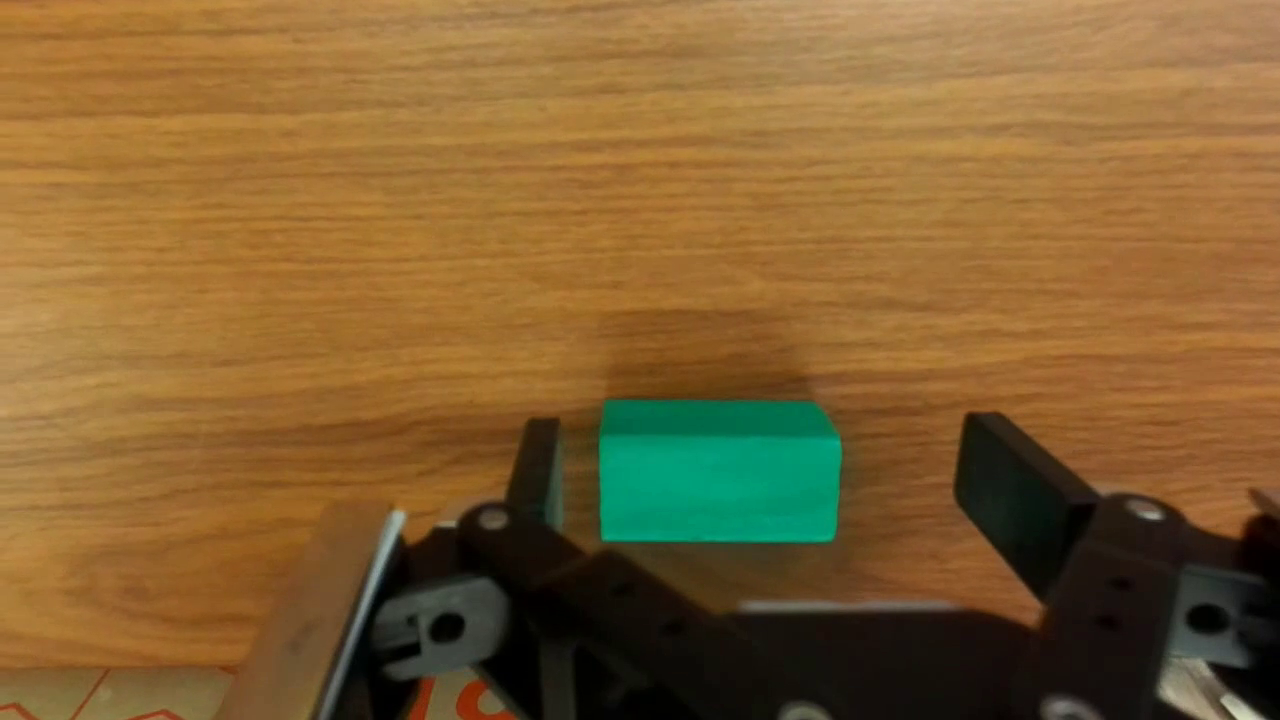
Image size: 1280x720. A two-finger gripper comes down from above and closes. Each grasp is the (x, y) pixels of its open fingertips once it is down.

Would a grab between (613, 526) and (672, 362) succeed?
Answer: Yes

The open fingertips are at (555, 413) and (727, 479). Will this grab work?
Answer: No

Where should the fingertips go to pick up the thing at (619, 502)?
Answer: [[705, 351], [723, 550]]

